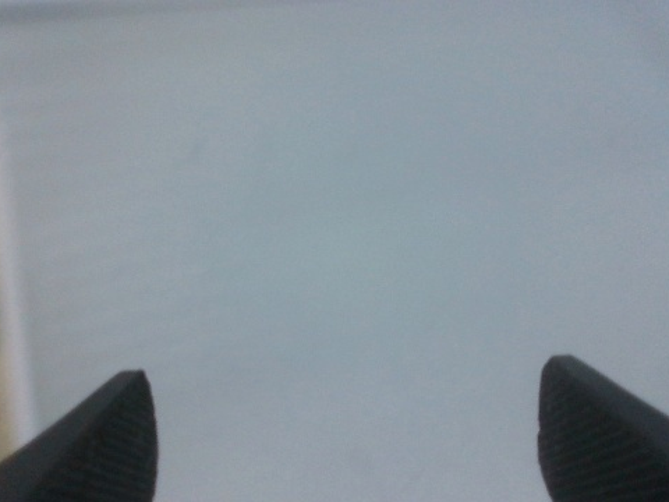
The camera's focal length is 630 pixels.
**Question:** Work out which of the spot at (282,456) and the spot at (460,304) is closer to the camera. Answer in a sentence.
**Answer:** It's the spot at (282,456).

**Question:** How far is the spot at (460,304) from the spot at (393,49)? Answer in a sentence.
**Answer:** They're about 24.0 cm apart.

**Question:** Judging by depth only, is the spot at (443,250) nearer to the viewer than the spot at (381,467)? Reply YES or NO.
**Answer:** NO

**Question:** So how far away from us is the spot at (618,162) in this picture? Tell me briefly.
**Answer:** 56.1 cm from the camera.

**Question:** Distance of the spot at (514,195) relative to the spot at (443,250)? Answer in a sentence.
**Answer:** I get 8.7 cm.

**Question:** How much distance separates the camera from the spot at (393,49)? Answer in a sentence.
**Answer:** It's roughly 55.8 cm from the lens.

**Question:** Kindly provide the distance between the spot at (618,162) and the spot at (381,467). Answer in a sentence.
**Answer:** I'd say 34.7 cm.

